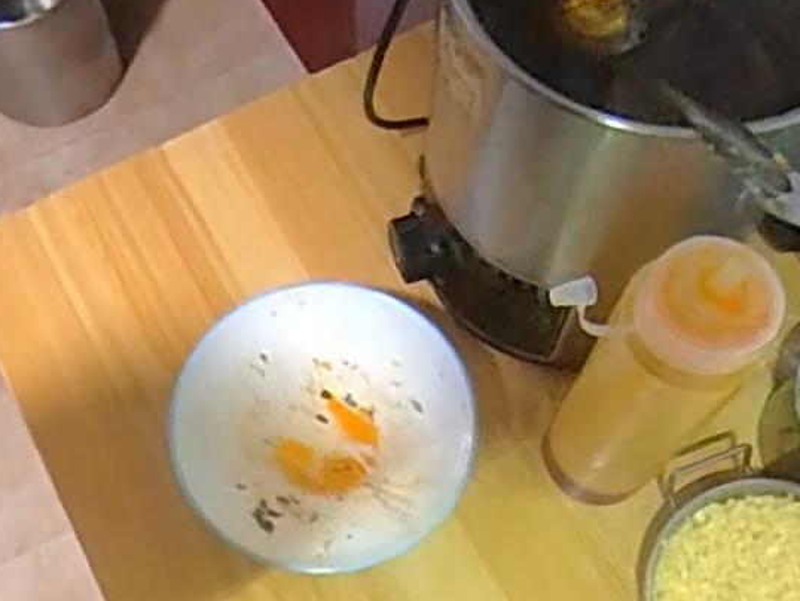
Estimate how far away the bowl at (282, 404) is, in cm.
58.0
